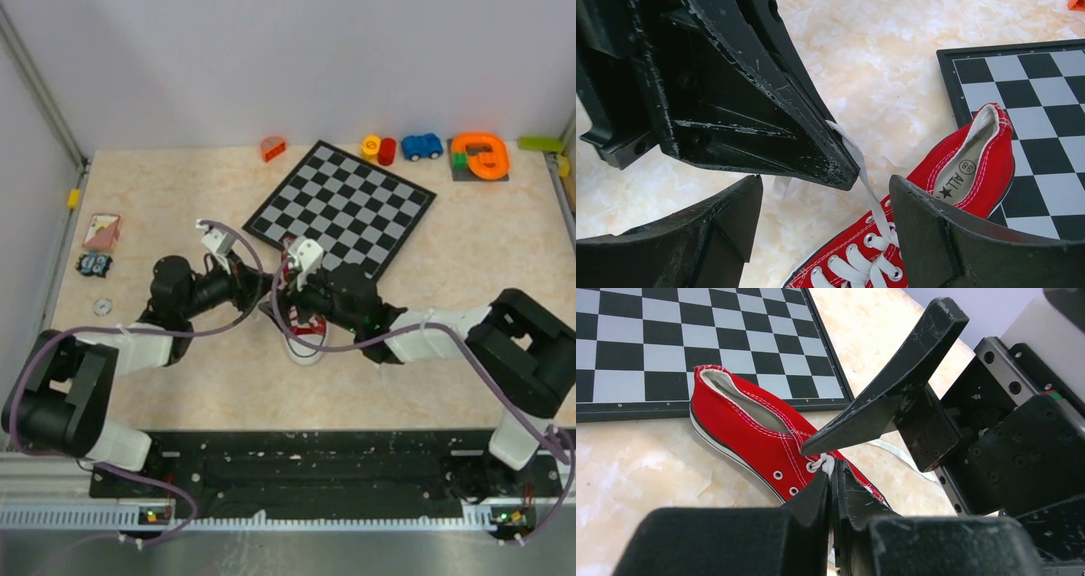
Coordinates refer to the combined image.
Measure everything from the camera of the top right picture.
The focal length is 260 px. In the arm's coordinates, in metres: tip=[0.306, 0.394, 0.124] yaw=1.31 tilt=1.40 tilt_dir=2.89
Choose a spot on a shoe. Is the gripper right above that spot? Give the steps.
Shoe: pixel (966, 174)
Going straight down, the gripper lands at: (823, 181)
Gap right in the image: about 0.103 m
Gap up in the image: about 0.021 m
Image right, in the arm's axes = (cos(yaw), sin(yaw)) = (cos(1.31), sin(1.31)) = (0.258, 0.966)
Image up, in the arm's axes = (-sin(yaw), cos(yaw)) = (-0.966, 0.258)
Move = gap right * image right + gap up * image up = 0.103 * (0.258, 0.966) + 0.021 * (-0.966, 0.258) = (0.006, 0.105) m
New position = tip + move = (0.306, 0.394) + (0.006, 0.105) = (0.312, 0.499) m
Length of the move = sqrt(0.006^2 + 0.105^2) = 0.105 m
Lined up (within 0.02 m)? 0.105 >= 0.02, so no
